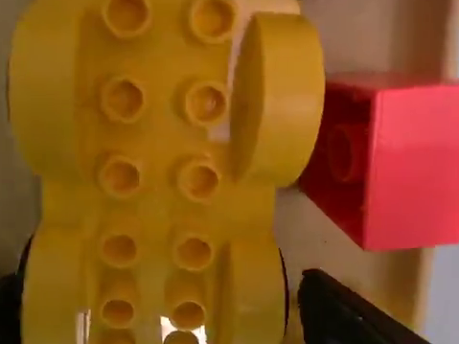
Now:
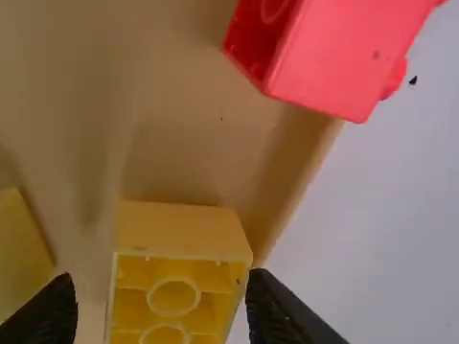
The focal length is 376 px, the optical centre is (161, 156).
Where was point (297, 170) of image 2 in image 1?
[418, 263]
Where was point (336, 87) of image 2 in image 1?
[434, 230]
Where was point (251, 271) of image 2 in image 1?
on the gripper
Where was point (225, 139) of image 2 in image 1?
[342, 259]
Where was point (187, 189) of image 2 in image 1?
hidden
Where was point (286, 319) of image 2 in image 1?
on the gripper
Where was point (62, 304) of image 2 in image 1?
on the gripper
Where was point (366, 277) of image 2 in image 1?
out of view
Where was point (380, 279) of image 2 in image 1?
out of view
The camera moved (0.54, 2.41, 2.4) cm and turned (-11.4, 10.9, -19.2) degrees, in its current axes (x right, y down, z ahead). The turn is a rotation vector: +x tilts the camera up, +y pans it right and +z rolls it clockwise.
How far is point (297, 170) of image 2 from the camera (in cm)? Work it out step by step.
Same point in image 1: (418, 263)
Lens distortion: small
Corrected for the turn = (418, 263) rotated by (11.4, -10.9, 19.2) degrees = (286, 237)
Parallax in y = 237 - 170 = 67 px
Pixels from centre = 237 - 156 = 81 px
Depth = (focal length * move down - pixels from centre * move ahead) / parallax = (376 * 2.41 - 81 * 2.4) / 67 = (906.16 - 194.4) / 67 = 711.76 / 67 = 10.6 cm
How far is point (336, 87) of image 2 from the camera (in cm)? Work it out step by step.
Same point in image 1: (434, 230)
Lens distortion: small
Corrected for the turn = (434, 230) rotated by (11.4, -10.9, 19.2) degrees = (309, 215)
Parallax in y = 215 - 87 = 128 px
Pixels from centre = 215 - 156 = 59 px
Depth = (focal length * move down - pixels from centre * move ahead) / parallax = (376 * 2.41 - 59 * 2.4) / 128 = (906.16 - 141.6) / 128 = 764.56 / 128 = 6.0 cm
